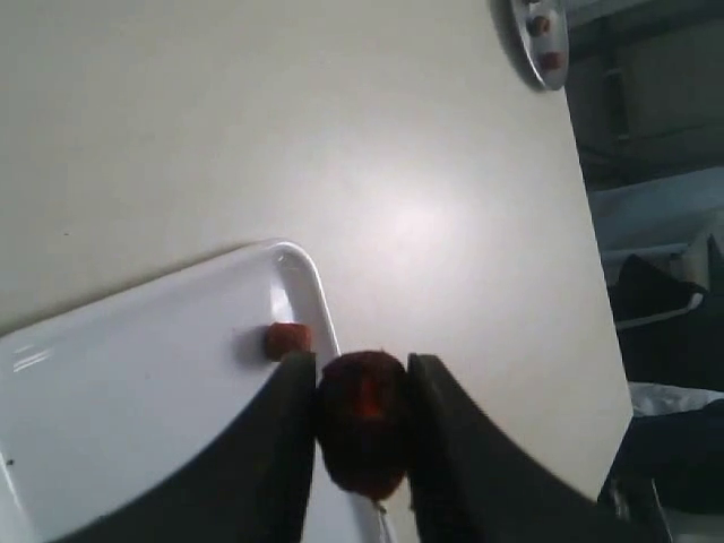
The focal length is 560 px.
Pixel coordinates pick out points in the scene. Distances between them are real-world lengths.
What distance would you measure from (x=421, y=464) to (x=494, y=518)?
1.48 inches

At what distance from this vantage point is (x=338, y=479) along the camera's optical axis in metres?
0.11

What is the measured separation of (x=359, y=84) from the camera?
41.3 centimetres

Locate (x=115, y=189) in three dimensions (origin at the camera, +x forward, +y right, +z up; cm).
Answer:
(25.6, -11.2, 2.6)

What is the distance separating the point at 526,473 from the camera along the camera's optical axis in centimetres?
7.4

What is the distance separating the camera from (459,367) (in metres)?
0.48

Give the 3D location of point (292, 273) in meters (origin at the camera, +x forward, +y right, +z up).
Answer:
(0.328, -0.040, -0.016)

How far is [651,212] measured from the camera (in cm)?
220.5

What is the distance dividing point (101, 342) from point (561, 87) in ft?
2.38

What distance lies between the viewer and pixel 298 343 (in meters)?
0.30

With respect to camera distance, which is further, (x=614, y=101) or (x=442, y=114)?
(x=614, y=101)

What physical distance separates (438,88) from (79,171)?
346 millimetres

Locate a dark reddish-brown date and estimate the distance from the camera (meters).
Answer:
[362,422], 0.104 meters

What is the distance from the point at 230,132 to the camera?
1.023ft

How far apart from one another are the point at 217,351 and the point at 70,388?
0.07 meters

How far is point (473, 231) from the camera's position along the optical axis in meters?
0.53

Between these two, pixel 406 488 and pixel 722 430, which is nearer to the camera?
pixel 406 488
